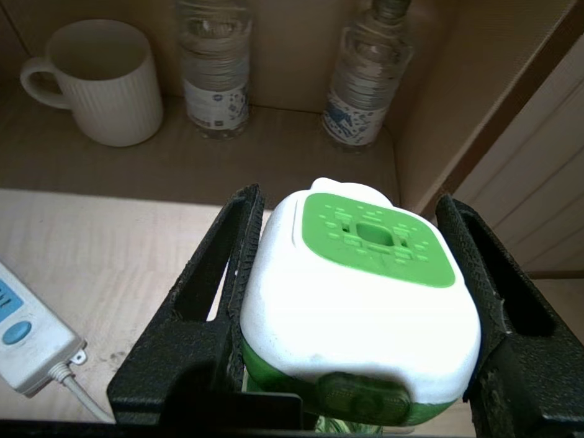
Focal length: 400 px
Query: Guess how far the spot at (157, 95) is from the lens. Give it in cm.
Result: 42.8 cm
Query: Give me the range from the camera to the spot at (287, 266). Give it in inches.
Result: 3.1 in
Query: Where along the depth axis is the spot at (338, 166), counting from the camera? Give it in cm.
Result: 46.1 cm
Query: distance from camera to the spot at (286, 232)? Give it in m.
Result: 0.085 m
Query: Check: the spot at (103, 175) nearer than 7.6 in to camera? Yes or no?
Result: no
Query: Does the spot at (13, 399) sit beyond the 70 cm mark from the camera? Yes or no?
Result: no
